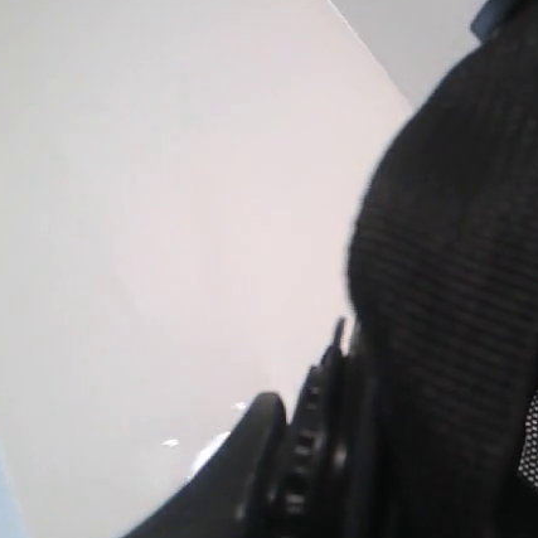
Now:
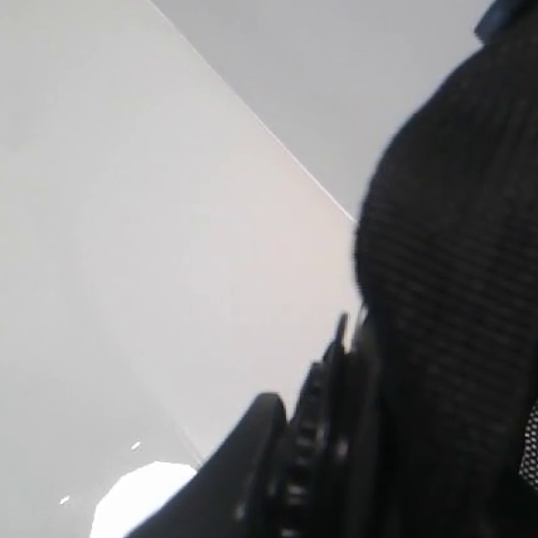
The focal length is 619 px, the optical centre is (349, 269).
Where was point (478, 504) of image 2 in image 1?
on the gripper
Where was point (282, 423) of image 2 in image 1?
on the gripper
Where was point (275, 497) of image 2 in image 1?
on the gripper
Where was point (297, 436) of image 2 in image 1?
on the gripper
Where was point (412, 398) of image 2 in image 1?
on the gripper
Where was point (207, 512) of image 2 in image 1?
on the gripper
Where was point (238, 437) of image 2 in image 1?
on the gripper
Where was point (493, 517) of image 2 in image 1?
on the gripper
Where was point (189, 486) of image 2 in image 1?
on the gripper
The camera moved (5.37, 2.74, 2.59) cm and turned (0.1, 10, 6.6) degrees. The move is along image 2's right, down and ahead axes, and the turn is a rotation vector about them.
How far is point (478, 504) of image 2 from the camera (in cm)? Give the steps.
Match in image 1: it moves with the camera, so can't triangulate
Depth by eye ≈ 7.7 cm
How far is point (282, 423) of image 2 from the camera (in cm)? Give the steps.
Match in image 1: it moves with the camera, so can't triangulate
Depth by eye ≈ 10.2 cm
